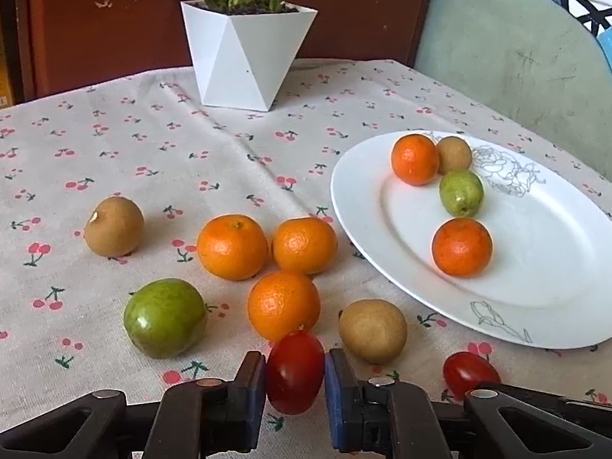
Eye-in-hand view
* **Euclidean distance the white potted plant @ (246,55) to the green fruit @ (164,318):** 0.241 metres
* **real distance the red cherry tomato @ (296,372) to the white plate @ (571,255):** 0.215 metres
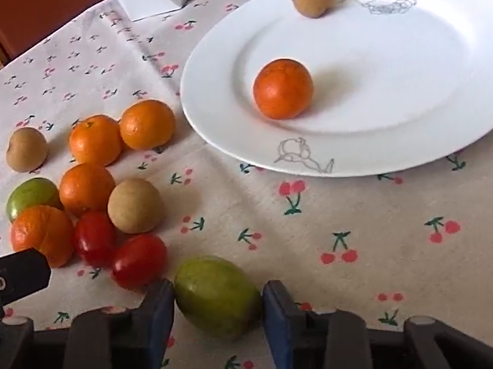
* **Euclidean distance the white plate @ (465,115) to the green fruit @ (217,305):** 0.141 metres
